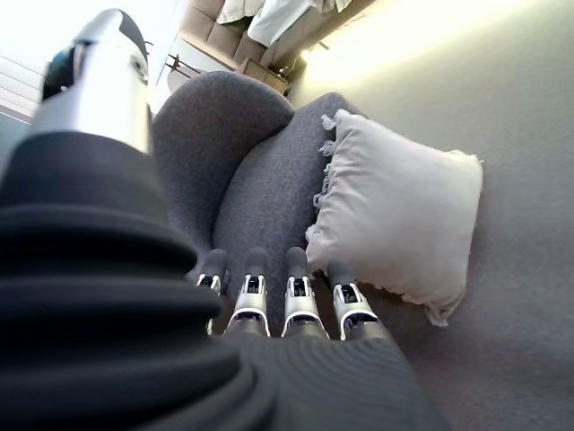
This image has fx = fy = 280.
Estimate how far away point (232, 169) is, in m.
1.235
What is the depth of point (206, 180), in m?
1.212
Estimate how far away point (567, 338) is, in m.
0.502
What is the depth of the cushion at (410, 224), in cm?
61.5
